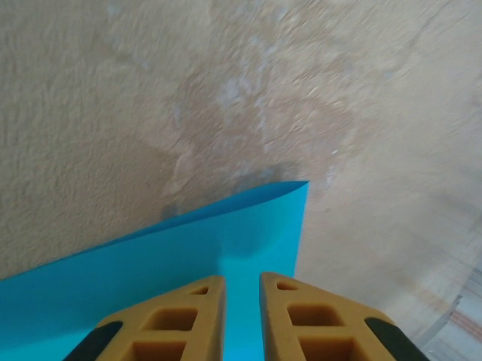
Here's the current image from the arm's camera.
**Question:** Q: in the gripper frame, how should the end effector translate to align with the paper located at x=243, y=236?
**Answer:** Right: 0.0in and up: 0.3in

**Question:** How much does the wrist need to advance for the fingertips to be even with the paper?
**Answer:** About 0.6in

